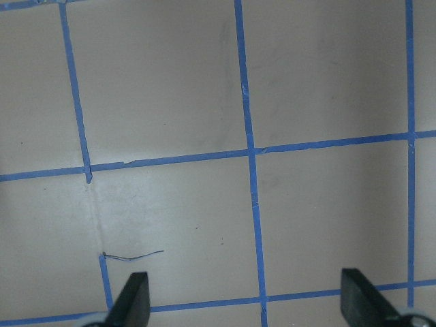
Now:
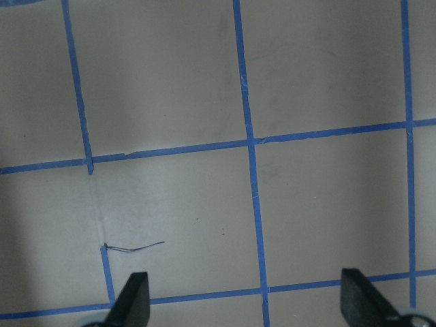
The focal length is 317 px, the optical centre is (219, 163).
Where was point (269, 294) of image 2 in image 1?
[268, 303]
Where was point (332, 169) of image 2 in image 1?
[333, 180]
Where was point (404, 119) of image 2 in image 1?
[406, 130]
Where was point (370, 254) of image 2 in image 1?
[369, 264]
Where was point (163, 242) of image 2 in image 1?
[162, 251]
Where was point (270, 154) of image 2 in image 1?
[271, 164]
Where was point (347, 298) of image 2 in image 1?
on the gripper
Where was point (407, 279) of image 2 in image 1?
[405, 289]
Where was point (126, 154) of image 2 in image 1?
[125, 163]
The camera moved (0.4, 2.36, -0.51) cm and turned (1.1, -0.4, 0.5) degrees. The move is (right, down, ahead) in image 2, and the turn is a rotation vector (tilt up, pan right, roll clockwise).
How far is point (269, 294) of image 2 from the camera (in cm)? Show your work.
Match in image 1: (268, 303)
Lens distortion: small
Without the rotation = (268, 303) rotated by (-1.1, 0.4, -0.5) degrees = (272, 310)
Shift in y = 310 − 294 = 16 px
Pixels from centre = 310 − 163 = 147 px
Depth = (focal length × move down − pixels from centre × move ahead) ÷ shift = (317 × 2.36 − 147 × (-0.51)) ÷ 16 = (748.12 − (-74.97)) ÷ 16 = 823.09 ÷ 16 = 51.4 cm
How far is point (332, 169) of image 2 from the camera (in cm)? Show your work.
Match in image 1: (333, 180)
Lens distortion: small
Without the rotation = (333, 180) rotated by (-1.1, 0.4, -0.5) degrees = (336, 185)
Shift in y = 185 − 169 = 16 px
Pixels from centre = 185 − 163 = 22 px
Depth = (focal length × move down − pixels from centre × move ahead) ÷ shift = (317 × 2.36 − 22 × (-0.51)) ÷ 16 = (748.12 − (-11.22)) ÷ 16 = 759.34 ÷ 16 = 47.5 cm
